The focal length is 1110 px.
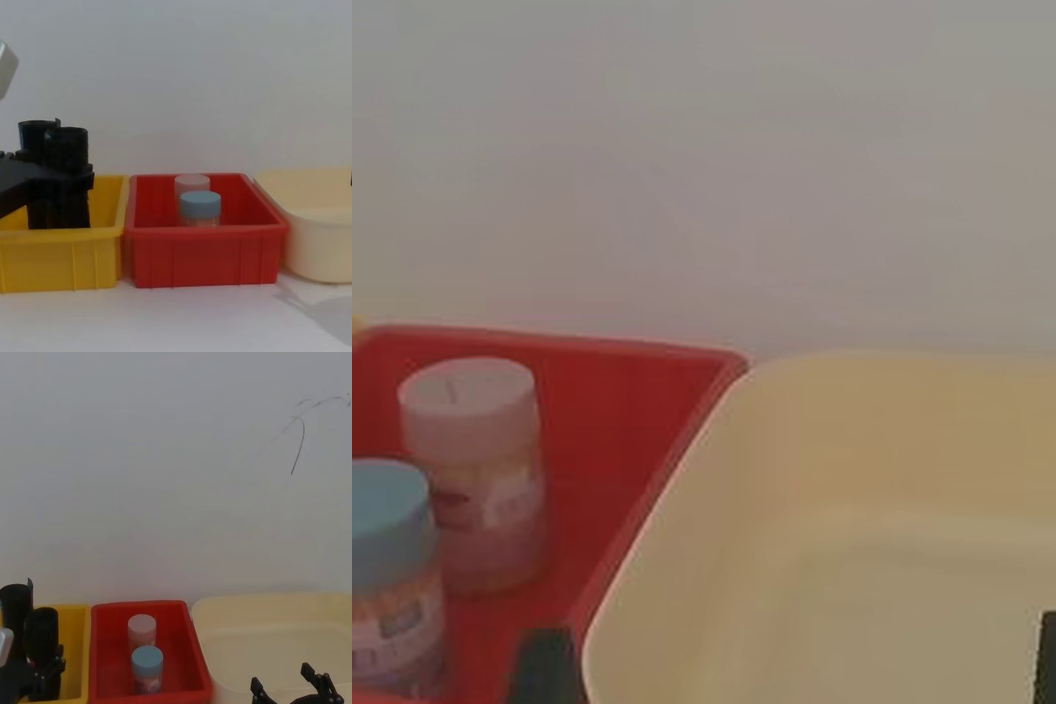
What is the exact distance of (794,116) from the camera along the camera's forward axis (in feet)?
1.622

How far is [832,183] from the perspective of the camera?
501mm

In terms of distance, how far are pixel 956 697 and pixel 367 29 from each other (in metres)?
0.399

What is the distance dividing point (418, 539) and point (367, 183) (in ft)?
0.921

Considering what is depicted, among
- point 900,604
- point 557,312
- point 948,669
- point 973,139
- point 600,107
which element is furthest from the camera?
point 557,312

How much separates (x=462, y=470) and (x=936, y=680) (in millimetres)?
183

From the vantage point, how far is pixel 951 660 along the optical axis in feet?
1.267

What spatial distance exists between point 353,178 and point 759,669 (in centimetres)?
33.0

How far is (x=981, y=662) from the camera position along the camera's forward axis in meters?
0.384

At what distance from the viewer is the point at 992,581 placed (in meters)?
0.428

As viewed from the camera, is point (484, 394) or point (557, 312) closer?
point (484, 394)

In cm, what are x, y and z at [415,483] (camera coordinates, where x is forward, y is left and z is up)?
(34.4, 8.9, -4.1)

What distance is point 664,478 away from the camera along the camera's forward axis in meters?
0.363

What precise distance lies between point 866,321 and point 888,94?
0.345 feet

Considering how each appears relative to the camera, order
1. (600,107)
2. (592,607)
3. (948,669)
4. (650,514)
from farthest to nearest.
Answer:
(600,107), (948,669), (650,514), (592,607)

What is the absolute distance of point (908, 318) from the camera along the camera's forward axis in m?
0.515

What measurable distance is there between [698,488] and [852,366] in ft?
0.348

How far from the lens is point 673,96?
50.6cm

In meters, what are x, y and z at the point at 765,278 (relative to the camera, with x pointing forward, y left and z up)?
(0.527, -0.030, 0.034)

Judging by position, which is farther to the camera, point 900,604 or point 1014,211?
point 1014,211

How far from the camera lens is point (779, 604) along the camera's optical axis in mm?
419

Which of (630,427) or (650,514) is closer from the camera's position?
(650,514)

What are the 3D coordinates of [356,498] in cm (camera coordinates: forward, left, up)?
(33.8, 10.5, -4.4)
